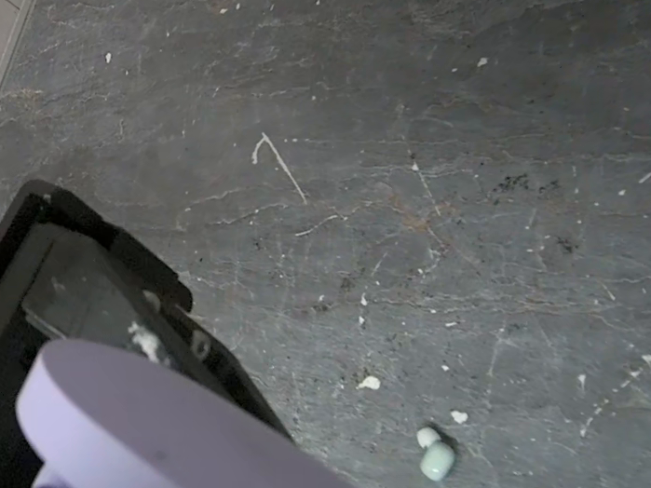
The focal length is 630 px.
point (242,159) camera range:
21.2 inches
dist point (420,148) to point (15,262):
15.2 inches
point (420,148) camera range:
19.6 inches
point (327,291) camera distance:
19.5 inches
